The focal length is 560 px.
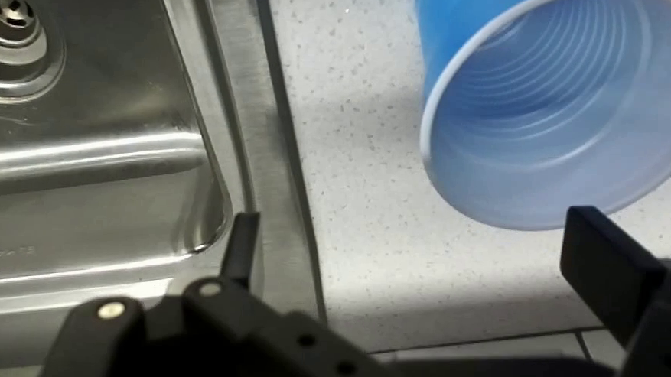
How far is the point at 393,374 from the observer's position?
8.5 cm

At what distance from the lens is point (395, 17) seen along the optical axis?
27.8 cm

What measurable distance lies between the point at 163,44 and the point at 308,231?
5.94 inches

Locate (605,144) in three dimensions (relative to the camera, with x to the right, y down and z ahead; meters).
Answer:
(0.103, -0.017, 0.221)

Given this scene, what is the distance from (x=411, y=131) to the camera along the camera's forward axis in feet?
1.061

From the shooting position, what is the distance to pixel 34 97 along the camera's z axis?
0.382 m

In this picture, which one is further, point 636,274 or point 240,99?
point 240,99

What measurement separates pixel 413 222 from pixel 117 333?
11.09 inches

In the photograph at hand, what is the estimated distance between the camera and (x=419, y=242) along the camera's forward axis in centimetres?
37.9

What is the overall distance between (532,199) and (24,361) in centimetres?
38.3

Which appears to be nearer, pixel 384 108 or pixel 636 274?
pixel 636 274

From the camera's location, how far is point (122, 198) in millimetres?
398

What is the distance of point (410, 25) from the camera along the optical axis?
28.1 cm

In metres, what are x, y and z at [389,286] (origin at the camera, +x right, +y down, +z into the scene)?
(0.038, 0.070, 0.406)

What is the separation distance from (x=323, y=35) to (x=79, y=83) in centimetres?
19.1

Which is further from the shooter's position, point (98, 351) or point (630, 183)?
point (630, 183)

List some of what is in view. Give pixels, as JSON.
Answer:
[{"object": "blue cup", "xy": [563, 92]}]

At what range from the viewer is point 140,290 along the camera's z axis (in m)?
0.371
